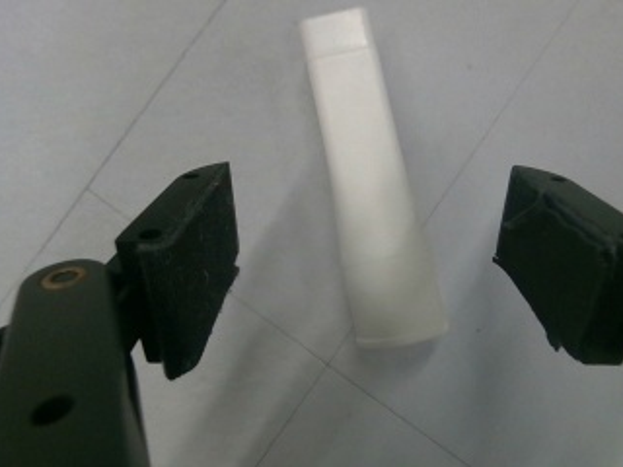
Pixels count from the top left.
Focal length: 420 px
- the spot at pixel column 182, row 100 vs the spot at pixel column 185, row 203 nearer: the spot at pixel column 185, row 203
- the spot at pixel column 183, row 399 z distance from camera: 0.13 meters
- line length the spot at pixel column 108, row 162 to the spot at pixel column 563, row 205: 0.13 meters
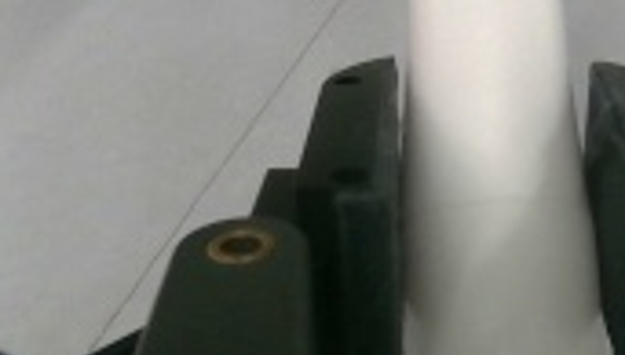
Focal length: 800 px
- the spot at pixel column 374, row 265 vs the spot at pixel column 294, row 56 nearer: the spot at pixel column 374, row 265
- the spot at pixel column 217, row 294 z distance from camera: 0.07 meters
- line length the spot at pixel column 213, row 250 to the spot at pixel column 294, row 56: 0.11 meters
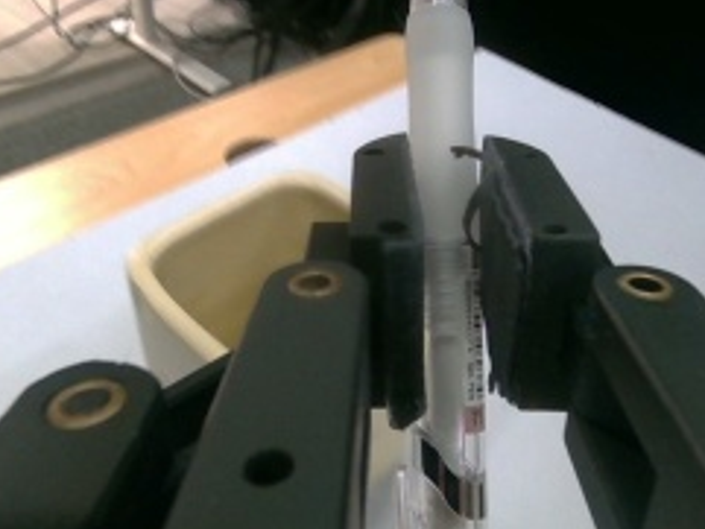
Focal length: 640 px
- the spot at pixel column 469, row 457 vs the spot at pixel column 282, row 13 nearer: the spot at pixel column 469, row 457
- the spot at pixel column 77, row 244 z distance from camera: 0.36 meters
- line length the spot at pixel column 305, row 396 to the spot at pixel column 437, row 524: 0.05 meters
